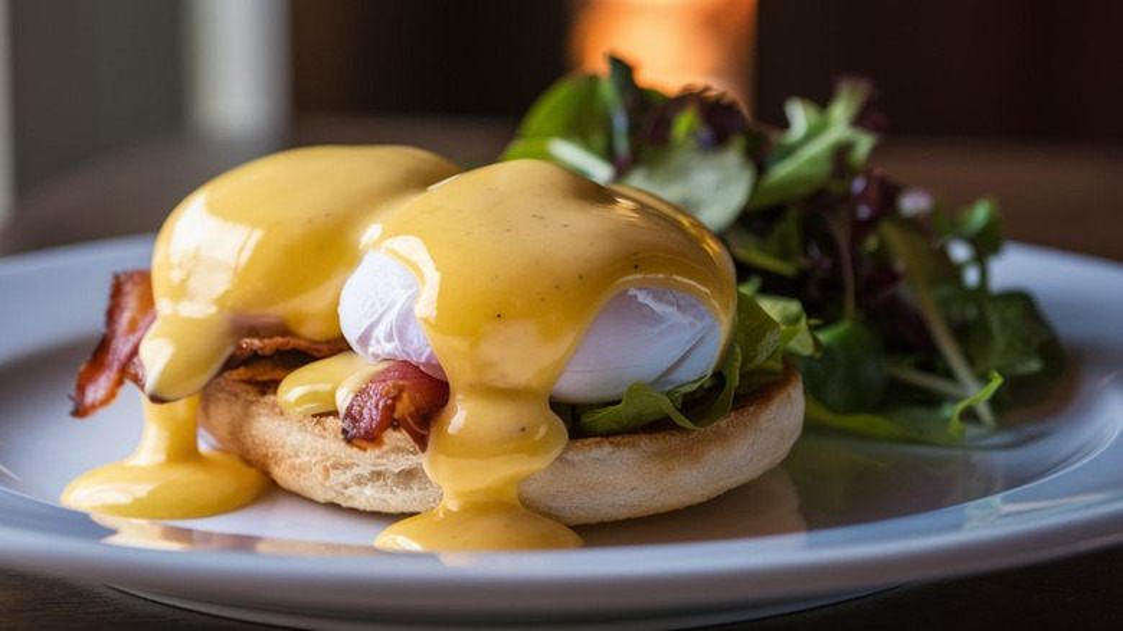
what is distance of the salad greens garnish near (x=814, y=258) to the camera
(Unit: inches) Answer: ~17.6 in
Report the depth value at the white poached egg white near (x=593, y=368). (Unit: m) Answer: ~0.323 m
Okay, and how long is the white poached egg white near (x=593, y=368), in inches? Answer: ~2.3 in
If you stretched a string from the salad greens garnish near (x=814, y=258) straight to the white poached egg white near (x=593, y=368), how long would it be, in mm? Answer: ~134 mm
